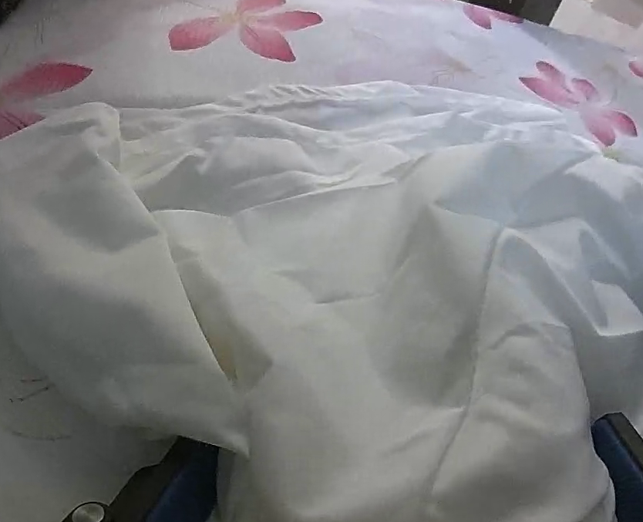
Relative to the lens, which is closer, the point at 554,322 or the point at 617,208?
the point at 554,322

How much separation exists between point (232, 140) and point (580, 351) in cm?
15.1

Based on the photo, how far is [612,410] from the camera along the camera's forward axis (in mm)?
98

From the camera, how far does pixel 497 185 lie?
5.08 inches

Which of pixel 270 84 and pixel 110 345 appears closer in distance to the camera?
pixel 110 345

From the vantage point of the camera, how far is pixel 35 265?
110mm

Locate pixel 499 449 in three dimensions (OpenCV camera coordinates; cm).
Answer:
(3.3, 3.6, 8.2)

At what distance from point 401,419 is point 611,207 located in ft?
0.296

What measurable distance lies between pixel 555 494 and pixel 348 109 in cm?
19.1

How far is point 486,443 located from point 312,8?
11.95 inches

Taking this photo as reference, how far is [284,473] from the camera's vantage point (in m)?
0.087

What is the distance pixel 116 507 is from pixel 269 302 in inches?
2.33

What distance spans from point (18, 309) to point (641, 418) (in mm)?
166

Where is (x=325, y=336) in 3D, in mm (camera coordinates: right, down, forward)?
(1, 17, 108)

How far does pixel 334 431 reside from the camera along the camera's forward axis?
91mm

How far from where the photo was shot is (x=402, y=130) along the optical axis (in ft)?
0.725

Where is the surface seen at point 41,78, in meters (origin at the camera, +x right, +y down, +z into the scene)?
(-0.146, -0.092, 0.200)

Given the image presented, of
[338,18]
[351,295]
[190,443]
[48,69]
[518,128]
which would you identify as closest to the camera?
[190,443]

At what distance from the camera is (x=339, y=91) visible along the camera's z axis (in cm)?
23.3

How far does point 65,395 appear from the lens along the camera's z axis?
0.368ft

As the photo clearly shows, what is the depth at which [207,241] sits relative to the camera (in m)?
0.133

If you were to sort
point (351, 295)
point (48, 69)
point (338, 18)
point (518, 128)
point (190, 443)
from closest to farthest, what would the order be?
1. point (190, 443)
2. point (351, 295)
3. point (48, 69)
4. point (518, 128)
5. point (338, 18)
